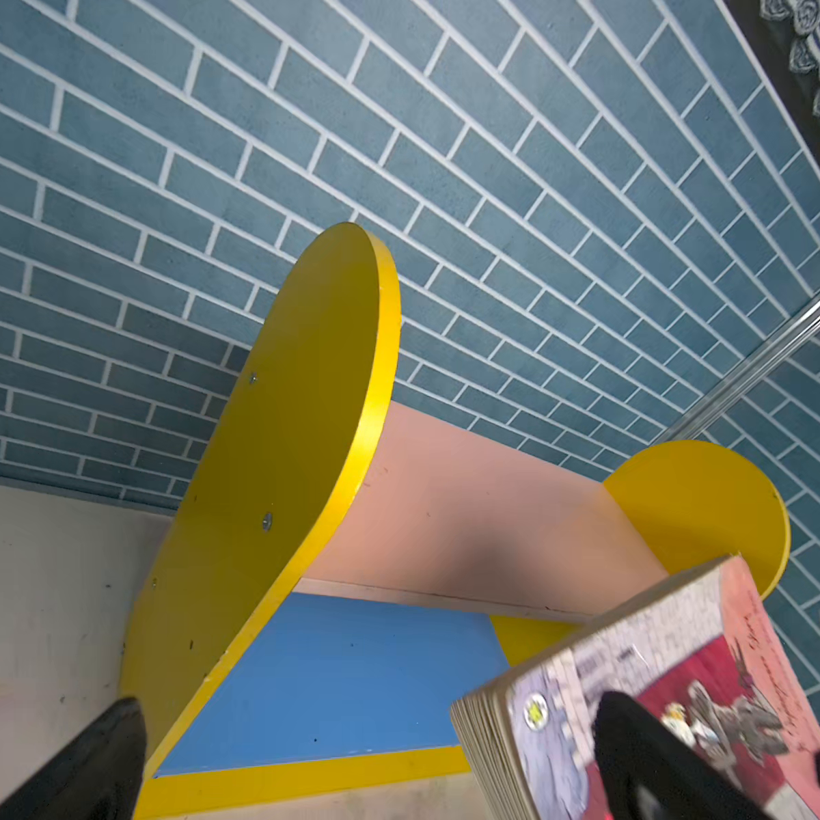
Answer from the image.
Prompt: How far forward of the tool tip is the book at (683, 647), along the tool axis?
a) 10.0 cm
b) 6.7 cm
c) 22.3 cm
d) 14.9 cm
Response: a

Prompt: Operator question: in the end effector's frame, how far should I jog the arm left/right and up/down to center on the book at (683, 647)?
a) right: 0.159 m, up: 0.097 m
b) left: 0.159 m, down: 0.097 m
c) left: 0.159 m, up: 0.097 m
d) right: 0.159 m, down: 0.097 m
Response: d

